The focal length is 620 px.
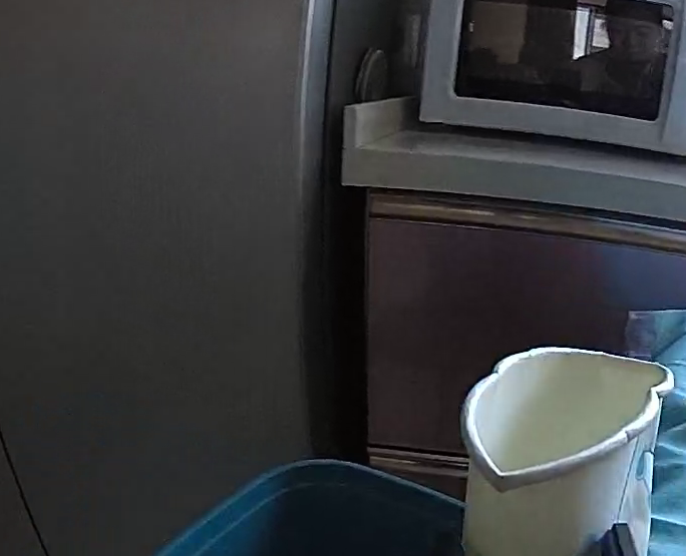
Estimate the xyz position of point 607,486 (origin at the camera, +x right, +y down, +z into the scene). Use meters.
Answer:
(0.047, 0.037, 0.099)

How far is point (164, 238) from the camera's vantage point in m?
0.64

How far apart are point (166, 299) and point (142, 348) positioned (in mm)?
74

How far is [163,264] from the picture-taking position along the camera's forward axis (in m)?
0.65

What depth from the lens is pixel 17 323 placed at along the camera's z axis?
736mm

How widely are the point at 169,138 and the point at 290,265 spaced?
0.18 meters

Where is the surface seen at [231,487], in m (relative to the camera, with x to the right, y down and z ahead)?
(-0.147, 0.247, 0.725)

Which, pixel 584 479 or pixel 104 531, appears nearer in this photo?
pixel 584 479

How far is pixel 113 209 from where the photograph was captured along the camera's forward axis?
0.64 meters

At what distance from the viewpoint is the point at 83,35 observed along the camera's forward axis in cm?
59.4

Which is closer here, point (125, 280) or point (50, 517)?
point (125, 280)

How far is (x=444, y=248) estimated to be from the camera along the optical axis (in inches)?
25.89

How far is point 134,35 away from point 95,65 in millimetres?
57

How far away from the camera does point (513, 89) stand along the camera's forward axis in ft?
2.56

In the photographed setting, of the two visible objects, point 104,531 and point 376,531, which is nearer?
point 376,531

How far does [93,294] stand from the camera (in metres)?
0.69

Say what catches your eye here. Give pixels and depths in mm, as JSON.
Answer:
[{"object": "microwave", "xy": [582, 41], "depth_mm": 730}, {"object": "fridge", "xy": [120, 163], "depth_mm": 625}, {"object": "counter", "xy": [657, 179], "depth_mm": 584}, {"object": "paper cup", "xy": [558, 532], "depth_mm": 99}]

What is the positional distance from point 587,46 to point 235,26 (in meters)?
0.45
